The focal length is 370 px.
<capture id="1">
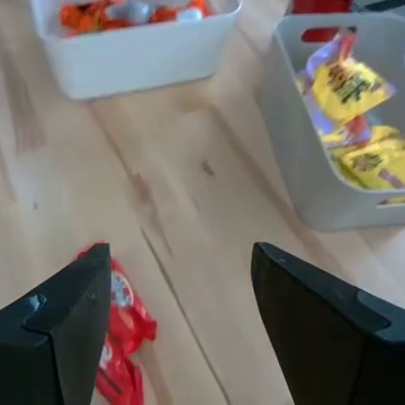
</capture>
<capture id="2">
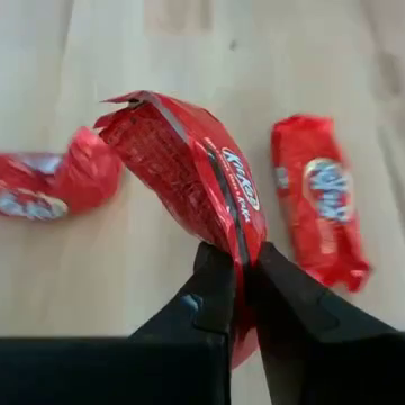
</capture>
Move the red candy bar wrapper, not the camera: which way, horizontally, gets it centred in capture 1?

right

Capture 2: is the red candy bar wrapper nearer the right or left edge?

right

